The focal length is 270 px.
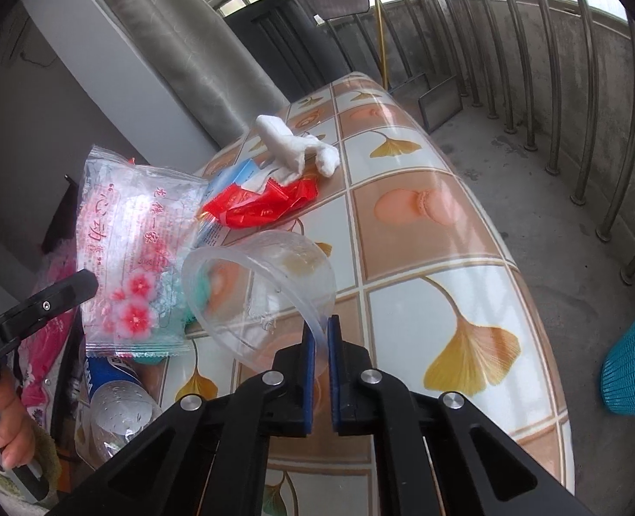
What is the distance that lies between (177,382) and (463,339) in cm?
22.4

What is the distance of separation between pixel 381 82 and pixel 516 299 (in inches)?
61.71

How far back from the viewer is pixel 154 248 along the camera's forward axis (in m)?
0.15

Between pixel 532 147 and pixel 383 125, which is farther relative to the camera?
pixel 532 147

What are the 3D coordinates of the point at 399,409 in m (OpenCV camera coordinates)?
(0.022, 0.041, 0.061)

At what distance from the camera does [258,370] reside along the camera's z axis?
0.482 ft

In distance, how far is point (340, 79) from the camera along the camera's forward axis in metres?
0.51

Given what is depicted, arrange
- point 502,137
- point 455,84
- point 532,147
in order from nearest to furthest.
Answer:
1. point 532,147
2. point 502,137
3. point 455,84

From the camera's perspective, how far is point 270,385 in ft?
0.24

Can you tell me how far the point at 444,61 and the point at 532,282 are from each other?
1.29 m

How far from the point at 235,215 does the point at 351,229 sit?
0.10 metres

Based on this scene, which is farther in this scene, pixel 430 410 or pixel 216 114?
pixel 216 114

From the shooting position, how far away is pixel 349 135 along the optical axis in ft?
0.94

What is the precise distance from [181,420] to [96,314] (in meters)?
0.13

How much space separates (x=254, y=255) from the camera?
11.5cm

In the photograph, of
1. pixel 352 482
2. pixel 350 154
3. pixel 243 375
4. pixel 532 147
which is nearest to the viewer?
pixel 352 482

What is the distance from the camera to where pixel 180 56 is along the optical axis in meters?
0.59

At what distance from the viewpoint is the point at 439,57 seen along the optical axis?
1069 millimetres

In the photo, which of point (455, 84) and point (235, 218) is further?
point (455, 84)

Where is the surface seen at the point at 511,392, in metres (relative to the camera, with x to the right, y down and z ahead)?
(0.088, 0.061, 0.086)

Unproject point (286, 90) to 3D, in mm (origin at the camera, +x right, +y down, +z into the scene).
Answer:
(-108, -590, 798)

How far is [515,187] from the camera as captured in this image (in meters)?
0.66

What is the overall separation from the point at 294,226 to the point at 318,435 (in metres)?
0.17
